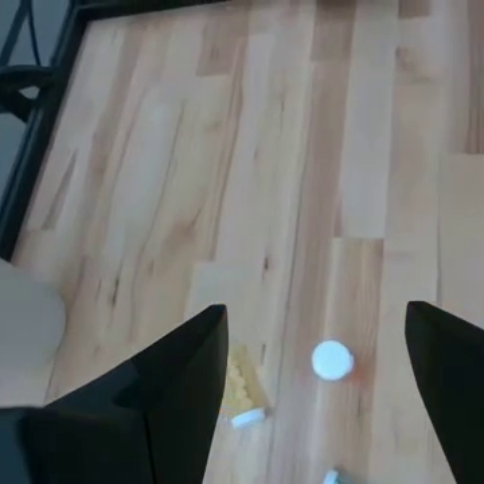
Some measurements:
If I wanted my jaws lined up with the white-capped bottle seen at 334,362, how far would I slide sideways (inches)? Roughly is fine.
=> 1 in right
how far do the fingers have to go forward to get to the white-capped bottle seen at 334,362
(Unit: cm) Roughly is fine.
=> 15 cm
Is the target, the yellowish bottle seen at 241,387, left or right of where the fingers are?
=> Left
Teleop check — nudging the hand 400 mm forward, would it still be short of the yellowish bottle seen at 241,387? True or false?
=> False
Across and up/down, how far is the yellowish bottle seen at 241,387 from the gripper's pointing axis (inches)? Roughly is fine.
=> 2 in left; 7 in down
